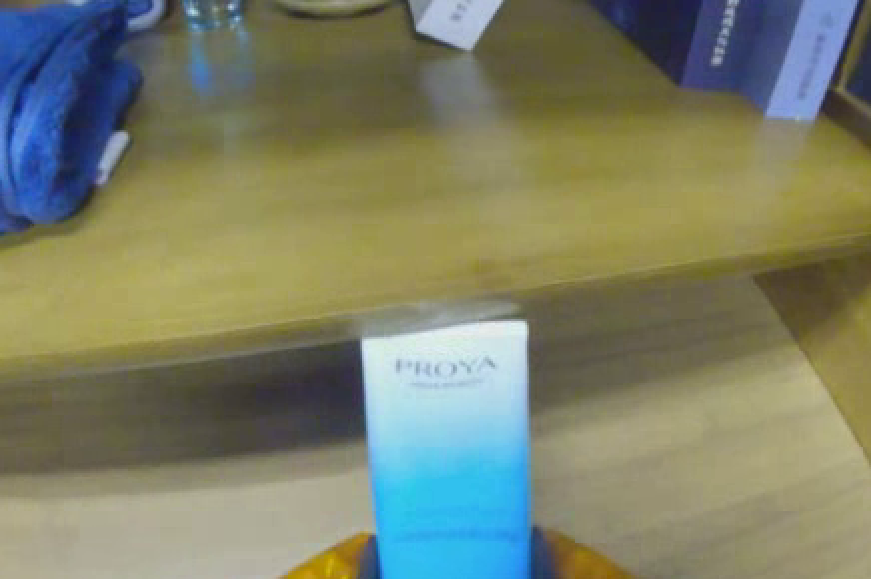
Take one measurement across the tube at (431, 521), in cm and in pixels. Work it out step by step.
Actual span: about 3.4 cm
Opposite edges: (374, 523), (532, 518)
Span in pixels = sqrt((532 - 374)^2 + (523 - 518)^2) = 158 px
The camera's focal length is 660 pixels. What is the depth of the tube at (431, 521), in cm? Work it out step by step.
Depth = focal length * actual span / span in pixels = 660 * 3.4 / 158 = 14.2 cm
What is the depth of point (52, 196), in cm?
18.9
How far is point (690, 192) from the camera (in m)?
0.238
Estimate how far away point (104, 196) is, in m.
0.219
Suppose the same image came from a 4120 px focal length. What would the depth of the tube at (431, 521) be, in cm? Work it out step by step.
Depth = focal length * actual span / span in pixels = 4120 * 3.4 / 158 = 88.7 cm
